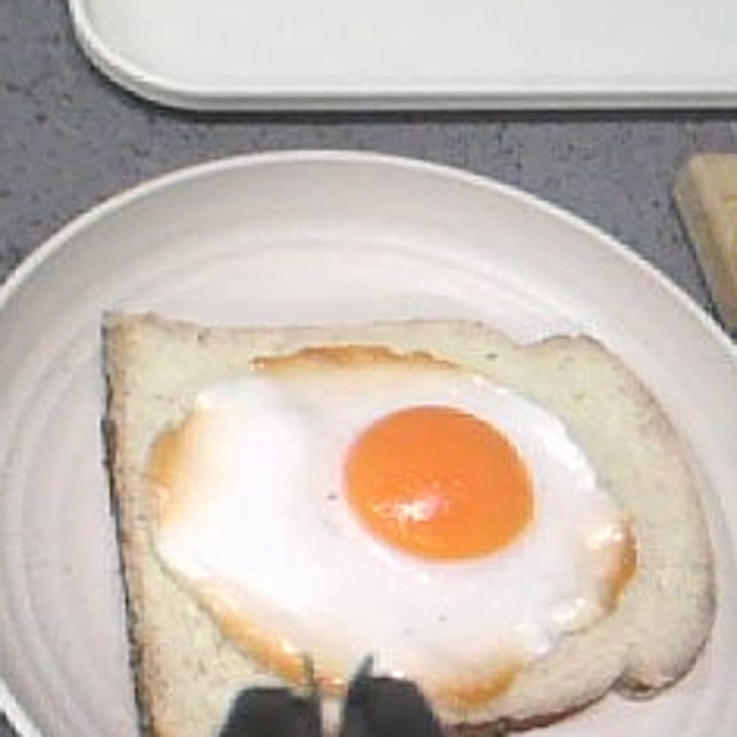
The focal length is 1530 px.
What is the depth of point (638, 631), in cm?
33.4
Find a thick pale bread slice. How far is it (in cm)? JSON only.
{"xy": [167, 362], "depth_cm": 34.7}
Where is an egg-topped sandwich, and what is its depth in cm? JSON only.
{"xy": [453, 509], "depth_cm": 33.0}
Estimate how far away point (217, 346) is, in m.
0.352
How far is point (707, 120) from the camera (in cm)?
46.5
